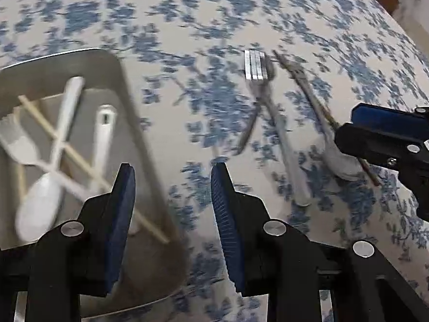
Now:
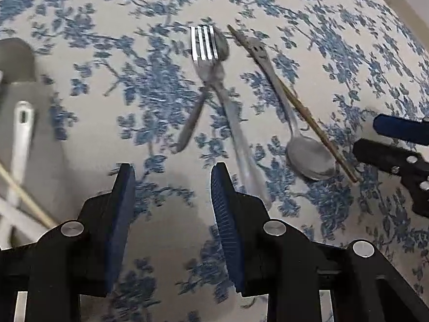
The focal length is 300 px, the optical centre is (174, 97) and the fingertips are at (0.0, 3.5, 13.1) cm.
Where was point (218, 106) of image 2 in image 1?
[268, 118]
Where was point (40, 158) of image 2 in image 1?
[120, 155]
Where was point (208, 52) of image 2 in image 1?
[258, 73]
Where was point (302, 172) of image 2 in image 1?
[336, 174]
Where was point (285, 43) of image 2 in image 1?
[320, 67]
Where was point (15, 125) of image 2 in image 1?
[97, 126]
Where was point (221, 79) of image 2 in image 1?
[270, 96]
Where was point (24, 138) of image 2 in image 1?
[106, 137]
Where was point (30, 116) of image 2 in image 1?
[112, 118]
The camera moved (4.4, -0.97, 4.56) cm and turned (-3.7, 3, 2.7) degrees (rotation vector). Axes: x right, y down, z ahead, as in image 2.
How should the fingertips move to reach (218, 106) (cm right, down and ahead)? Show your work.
Same point in image 1: (268, 118)
Lens distortion: too large to triangulate
Depth by eye ≈ 26.2 cm
Right of the camera = (x - centre x) · depth / focal length = (218 - 174) · 26.2 / 300 = 3.8 cm
Down from the camera = (y - centre y) · depth / focal length = (106 - 97) · 26.2 / 300 = 0.8 cm
From the fingertips = (right, down, depth) - fingertips = (3.8, 0.8, 26.2) - (0.0, 3.5, 13.1) = (3.8, -2.7, 13.1) cm
Between the fingers? no
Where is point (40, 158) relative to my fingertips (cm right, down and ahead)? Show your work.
Same point in image 1: (120, 155)
Lens distortion: too large to triangulate
Depth by eye ≈ 21.3 cm
Right of the camera ≈ -10.4 cm
Down from the camera ≈ 4.8 cm
From the fingertips = (right, down, depth) - fingertips = (-10.4, 4.8, 21.3) - (0.0, 3.5, 13.1) = (-10.4, 1.3, 8.2) cm
Between the fingers? no
